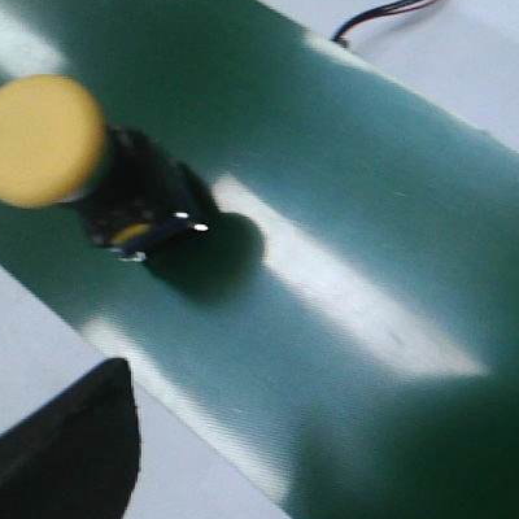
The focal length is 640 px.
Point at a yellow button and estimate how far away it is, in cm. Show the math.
Position in the image: (36, 135)
Edges: (37, 75), (37, 206)
Size in pixels = 206 − 75 = 131 px
Actual size ≈ 3.1 cm
Depth = focal length × actual size / size in pixels = 640 × 3.1 / 131 = 15.1 cm
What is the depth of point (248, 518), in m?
0.277
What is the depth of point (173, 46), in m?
0.257
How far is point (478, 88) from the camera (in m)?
0.309
